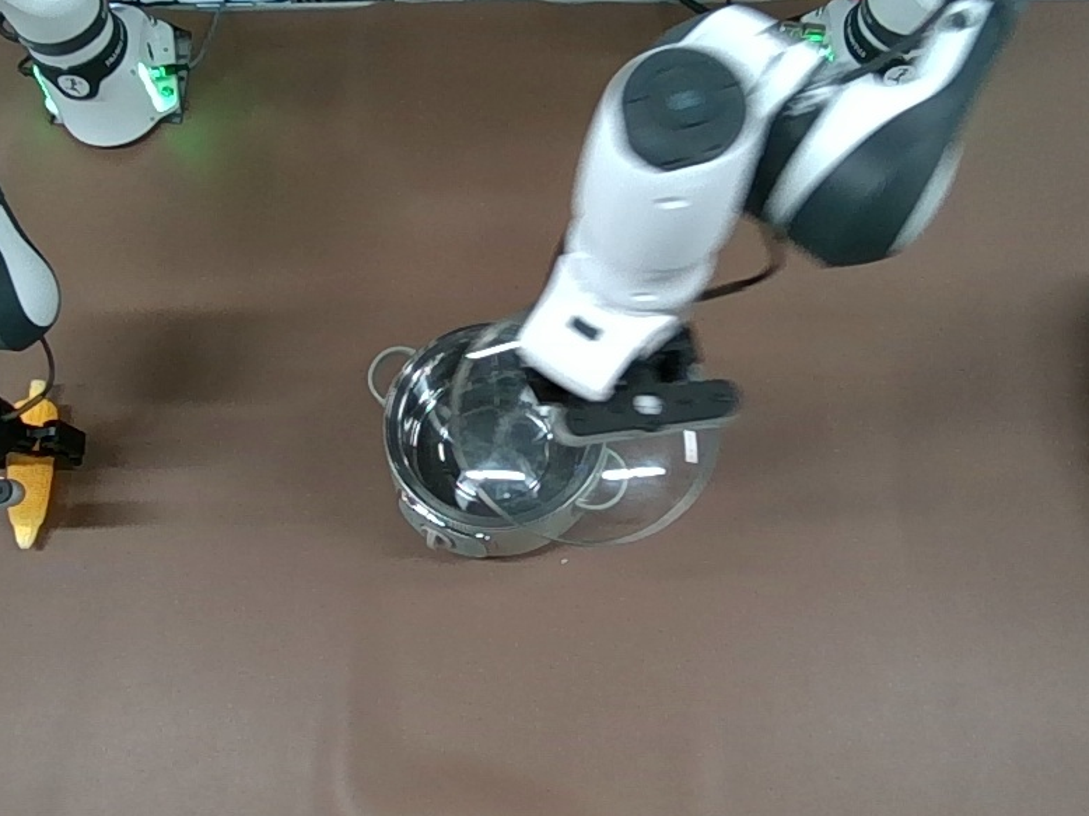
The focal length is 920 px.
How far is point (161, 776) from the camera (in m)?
0.994
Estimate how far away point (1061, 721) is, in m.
0.994
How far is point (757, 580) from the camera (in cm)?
104.9
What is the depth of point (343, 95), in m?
1.289
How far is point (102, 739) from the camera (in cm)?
101.0
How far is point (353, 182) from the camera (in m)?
1.243
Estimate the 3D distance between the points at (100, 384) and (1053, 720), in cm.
116.6
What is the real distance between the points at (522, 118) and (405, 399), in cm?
49.7
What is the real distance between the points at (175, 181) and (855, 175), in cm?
101.0
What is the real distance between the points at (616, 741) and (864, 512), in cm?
39.3
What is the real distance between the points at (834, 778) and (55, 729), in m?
0.845
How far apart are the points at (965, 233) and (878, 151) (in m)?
0.851
